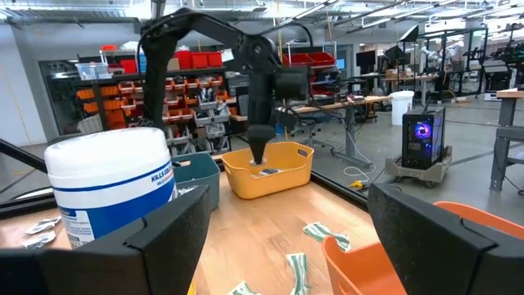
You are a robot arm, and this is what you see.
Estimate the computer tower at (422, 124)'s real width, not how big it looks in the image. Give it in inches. That'd be about 14.8 in.
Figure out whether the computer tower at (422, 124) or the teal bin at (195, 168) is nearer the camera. Looks like the teal bin.
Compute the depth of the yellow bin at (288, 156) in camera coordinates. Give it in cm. Roughly 70.3 cm from the viewpoint.
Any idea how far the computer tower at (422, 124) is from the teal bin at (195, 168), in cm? Straight line: 220.9 cm.
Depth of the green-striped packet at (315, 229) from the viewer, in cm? It's 44.0 cm away.
